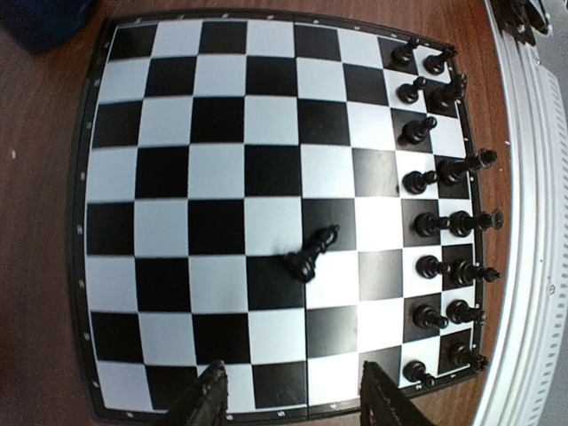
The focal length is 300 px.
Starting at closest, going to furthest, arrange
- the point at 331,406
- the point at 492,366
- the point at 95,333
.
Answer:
the point at 95,333
the point at 331,406
the point at 492,366

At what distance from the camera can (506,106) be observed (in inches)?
9.21

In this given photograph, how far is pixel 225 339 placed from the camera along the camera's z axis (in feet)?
0.511

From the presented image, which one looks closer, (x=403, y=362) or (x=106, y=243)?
(x=106, y=243)

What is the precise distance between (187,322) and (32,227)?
131 millimetres

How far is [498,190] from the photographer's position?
0.723 ft

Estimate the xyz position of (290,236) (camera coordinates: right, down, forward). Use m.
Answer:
(-0.001, 0.008, 0.167)

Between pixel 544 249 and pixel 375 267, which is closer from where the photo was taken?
pixel 375 267

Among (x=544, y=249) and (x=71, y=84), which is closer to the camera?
(x=71, y=84)

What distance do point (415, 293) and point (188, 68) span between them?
20.3 cm

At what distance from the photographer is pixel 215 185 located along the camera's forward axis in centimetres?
16.1

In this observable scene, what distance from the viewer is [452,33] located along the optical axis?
0.230m

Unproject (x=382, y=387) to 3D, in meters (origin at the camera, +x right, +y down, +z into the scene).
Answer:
(0.025, 0.047, 0.073)

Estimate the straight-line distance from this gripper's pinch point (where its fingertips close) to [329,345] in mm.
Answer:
79

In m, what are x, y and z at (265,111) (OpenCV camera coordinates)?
(-0.016, -0.066, 0.170)

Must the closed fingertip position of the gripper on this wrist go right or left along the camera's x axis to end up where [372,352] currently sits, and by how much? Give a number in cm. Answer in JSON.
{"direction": "right", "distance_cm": 4.9}

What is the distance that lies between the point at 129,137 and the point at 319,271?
0.450 feet

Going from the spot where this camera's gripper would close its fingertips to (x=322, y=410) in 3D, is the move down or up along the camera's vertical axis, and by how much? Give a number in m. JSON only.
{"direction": "down", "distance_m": 0.066}

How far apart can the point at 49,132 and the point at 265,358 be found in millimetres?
212

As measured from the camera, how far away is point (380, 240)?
0.176m

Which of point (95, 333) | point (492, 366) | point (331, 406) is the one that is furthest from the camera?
point (492, 366)

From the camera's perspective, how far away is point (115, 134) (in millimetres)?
153

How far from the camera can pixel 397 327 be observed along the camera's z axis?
17.4 cm

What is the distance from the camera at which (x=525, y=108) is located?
240 millimetres

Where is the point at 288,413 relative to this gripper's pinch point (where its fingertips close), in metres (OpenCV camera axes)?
(-0.003, 0.065, 0.065)

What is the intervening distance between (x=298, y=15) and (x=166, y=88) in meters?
0.108

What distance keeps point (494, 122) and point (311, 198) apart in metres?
0.205
